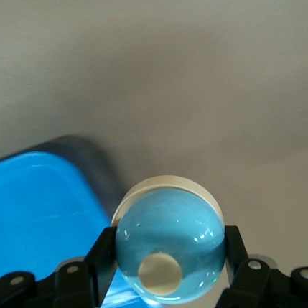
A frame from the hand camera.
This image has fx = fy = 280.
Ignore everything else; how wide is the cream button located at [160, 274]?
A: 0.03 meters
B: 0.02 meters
B

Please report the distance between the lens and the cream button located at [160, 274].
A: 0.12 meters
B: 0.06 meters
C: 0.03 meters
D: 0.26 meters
A

